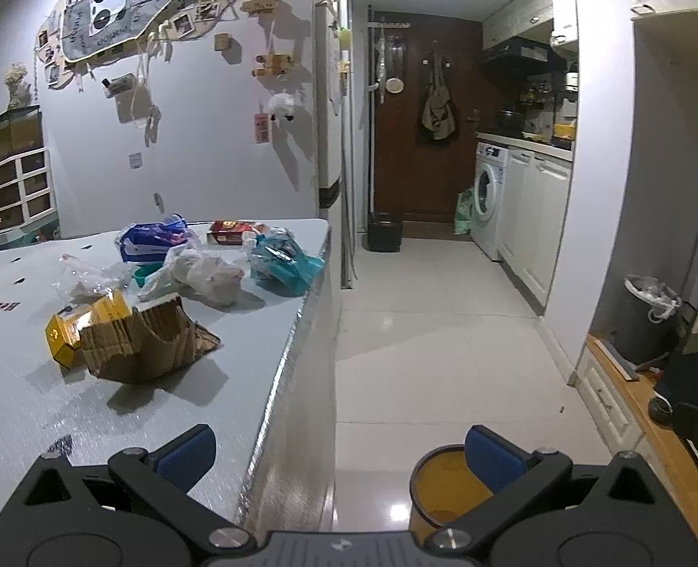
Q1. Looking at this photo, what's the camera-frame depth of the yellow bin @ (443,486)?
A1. 86.2 cm

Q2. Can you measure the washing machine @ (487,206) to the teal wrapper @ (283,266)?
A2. 254.5 cm

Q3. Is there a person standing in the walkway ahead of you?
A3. No, nobody is there.

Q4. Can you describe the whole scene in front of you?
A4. I'm looking into a home interior, with a silvery-white table on the left holding plastic bags, packets and torn cardboard. A pale tiled floor leads to a kitchen area with white cabinets, a front-loading washing machine and a dark brown door with a bag hanging on it. My gripper's two fingers are at the bottom of the view, with a yellowish bin on the floor below.

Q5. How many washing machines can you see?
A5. One

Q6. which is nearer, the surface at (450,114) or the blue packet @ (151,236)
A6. The blue packet @ (151,236)

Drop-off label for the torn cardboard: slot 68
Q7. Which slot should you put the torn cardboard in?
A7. Slot 68

